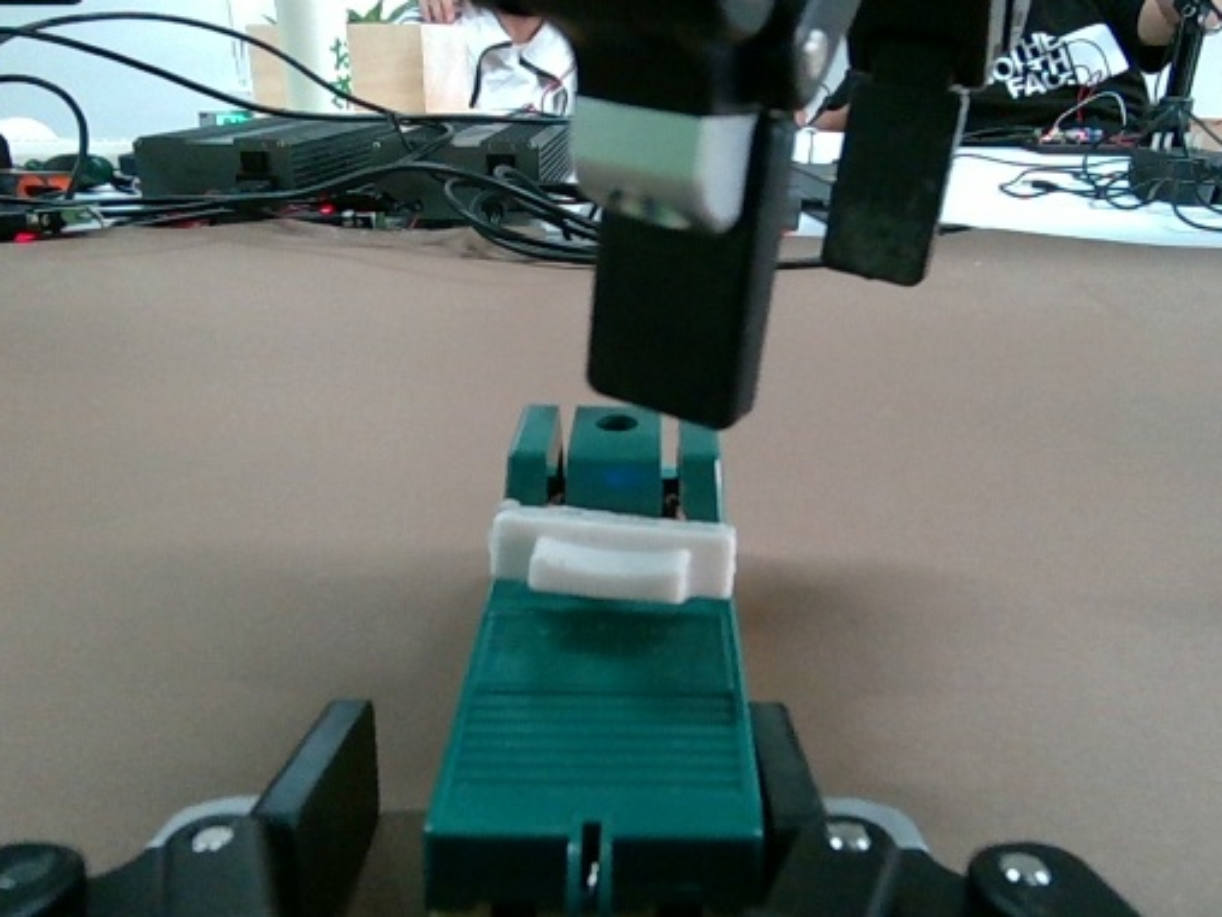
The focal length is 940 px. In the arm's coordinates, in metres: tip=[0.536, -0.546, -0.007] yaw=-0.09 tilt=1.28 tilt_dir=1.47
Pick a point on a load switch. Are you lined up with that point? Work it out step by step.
Load switch: at (602, 687)
Where the gripper would land if it went straight down: (573, 785)
Gap right in the picture: about 0.006 m
Gap up in the picture: about -0.012 m (as if seen from straight overhead; perspective puts the point's pixel above the landing spot)
Picture right, in the arm's axes = (cos(yaw), sin(yaw)) = (cos(-0.09), sin(-0.09)) = (0.996, -0.090)
Picture up, in the arm's axes = (-sin(yaw), cos(yaw)) = (0.090, 0.996)
Move = gap right * picture right + gap up * picture up = 0.006 * (0.996, -0.090) + (-0.012) * (0.090, 0.996) = (0.005, -0.012) m
Target = tip + move = (0.536, -0.546) + (0.005, -0.012) = (0.541, -0.558) m
Length of the move = sqrt(0.005^2 + (-0.012)^2) = 0.013 m
Lined up (within 0.02 m)? 0.013 < 0.02, so yes
